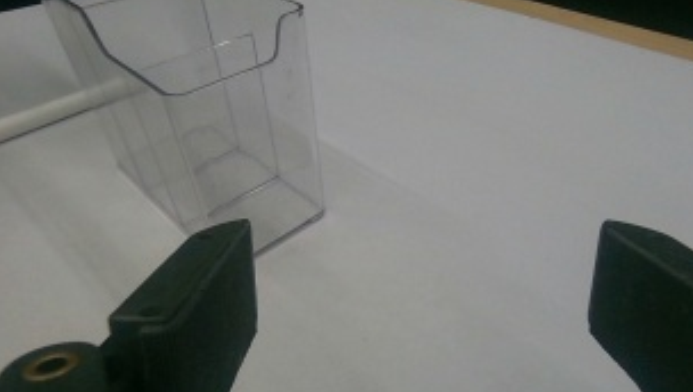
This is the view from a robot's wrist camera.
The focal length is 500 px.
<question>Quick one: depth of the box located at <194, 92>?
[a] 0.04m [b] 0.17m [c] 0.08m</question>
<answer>b</answer>
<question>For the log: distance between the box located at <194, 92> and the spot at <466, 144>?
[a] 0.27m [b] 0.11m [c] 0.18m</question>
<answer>c</answer>
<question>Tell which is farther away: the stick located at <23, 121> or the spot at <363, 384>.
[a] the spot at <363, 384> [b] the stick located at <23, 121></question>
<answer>b</answer>
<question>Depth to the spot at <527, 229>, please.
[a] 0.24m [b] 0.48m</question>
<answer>a</answer>
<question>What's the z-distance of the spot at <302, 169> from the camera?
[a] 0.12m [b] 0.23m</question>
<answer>b</answer>
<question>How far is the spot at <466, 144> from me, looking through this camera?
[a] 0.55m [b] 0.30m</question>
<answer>b</answer>
